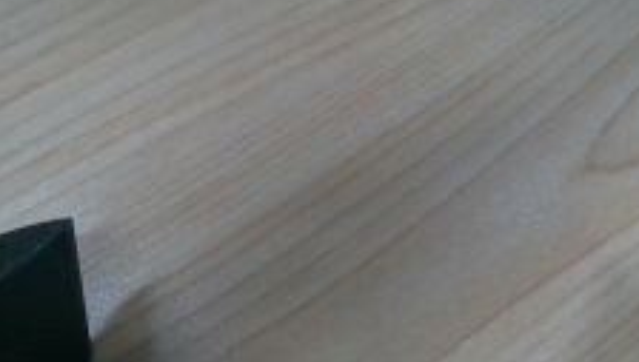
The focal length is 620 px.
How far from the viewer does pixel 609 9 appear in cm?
17.4

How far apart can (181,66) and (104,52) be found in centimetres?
2.2

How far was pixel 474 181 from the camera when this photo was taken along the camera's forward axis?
0.148 metres

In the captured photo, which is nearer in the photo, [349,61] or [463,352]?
[463,352]

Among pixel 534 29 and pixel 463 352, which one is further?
pixel 534 29

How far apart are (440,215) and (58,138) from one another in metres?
0.096

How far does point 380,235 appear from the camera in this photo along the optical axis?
0.465 ft

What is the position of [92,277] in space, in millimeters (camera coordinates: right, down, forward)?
(-50, 22, 137)

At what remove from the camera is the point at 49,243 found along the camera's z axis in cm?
8.6

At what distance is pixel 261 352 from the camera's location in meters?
0.129

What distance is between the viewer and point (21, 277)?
79mm

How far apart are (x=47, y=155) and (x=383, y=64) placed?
0.089 metres

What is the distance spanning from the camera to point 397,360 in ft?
0.419

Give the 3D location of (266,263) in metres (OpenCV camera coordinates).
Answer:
(-0.012, 0.019, 0.139)

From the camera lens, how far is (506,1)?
176 millimetres

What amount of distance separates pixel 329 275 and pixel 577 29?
9.9cm

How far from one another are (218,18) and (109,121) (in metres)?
0.042

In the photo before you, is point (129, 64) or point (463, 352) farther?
point (129, 64)

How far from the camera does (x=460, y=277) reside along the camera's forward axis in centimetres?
13.6

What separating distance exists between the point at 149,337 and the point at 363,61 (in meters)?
0.089

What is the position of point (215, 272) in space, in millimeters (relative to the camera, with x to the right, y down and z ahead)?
(-23, 20, 138)
